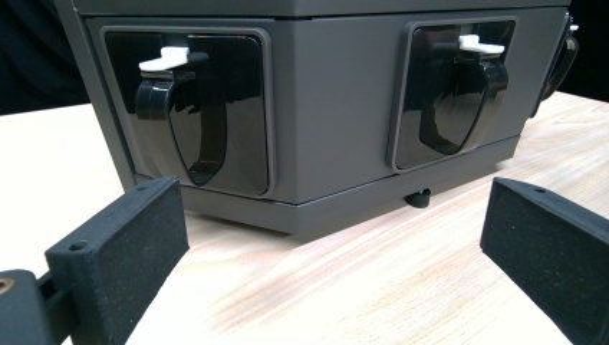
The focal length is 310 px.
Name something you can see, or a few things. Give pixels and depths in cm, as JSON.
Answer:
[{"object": "curved black lever", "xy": [173, 108], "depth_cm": 11.5}]

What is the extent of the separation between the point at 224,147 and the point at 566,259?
0.12m

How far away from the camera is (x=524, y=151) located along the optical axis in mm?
242

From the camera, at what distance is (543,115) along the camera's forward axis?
1.033 feet

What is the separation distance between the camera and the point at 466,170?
0.647 feet

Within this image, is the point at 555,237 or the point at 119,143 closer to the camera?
the point at 555,237

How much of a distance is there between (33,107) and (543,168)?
232.7 cm

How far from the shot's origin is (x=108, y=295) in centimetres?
6.5

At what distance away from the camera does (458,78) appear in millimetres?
144

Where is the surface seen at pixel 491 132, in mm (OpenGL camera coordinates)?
(117, 25, -193)

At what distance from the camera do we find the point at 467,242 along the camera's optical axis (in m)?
0.16

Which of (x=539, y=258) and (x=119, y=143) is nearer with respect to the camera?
(x=539, y=258)

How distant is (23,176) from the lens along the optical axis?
0.731 feet

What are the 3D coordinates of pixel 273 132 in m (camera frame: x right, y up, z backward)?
(-0.012, 0.016, -0.126)

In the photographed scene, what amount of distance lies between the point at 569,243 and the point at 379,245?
0.321ft

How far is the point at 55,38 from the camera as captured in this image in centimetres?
170.3

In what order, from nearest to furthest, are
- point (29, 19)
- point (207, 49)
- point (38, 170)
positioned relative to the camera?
1. point (207, 49)
2. point (38, 170)
3. point (29, 19)

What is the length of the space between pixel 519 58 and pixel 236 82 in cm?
15.9
